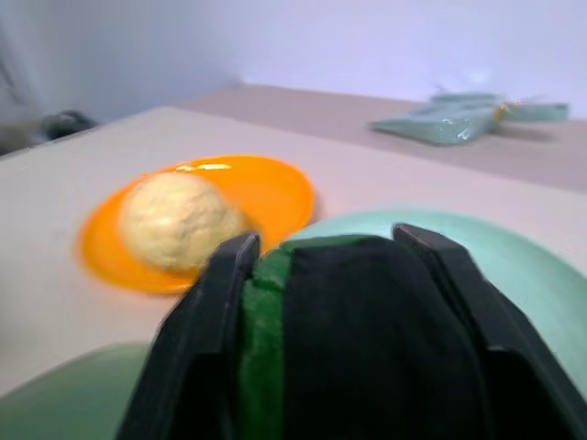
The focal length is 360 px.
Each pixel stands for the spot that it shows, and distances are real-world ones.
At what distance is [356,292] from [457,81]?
534mm

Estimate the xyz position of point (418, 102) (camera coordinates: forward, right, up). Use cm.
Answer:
(54.1, 19.6, 17.7)

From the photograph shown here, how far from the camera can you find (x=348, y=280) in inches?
2.85

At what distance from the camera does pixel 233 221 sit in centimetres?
25.3

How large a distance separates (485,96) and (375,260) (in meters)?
0.431

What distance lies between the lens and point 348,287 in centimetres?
7.0

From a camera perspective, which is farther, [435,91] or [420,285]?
[435,91]

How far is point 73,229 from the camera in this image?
0.336m

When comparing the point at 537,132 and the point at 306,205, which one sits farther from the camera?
the point at 537,132

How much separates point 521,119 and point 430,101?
0.348 feet

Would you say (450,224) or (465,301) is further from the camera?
(450,224)

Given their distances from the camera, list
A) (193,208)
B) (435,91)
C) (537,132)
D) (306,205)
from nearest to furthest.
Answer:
(193,208) → (306,205) → (537,132) → (435,91)

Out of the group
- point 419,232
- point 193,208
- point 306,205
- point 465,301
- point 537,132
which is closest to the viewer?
point 465,301

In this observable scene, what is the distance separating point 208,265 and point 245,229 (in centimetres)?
19.5

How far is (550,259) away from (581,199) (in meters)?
0.123

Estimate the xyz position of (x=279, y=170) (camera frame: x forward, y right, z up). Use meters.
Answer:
(0.351, -0.009, 0.047)

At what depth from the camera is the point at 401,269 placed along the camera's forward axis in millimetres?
72

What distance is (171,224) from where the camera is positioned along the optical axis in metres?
0.229

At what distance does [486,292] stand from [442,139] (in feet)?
1.281

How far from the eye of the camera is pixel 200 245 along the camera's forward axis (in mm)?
235

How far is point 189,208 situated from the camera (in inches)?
9.22

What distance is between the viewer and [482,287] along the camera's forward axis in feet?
0.216

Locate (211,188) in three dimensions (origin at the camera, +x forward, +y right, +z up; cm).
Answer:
(25.7, -5.4, 2.2)
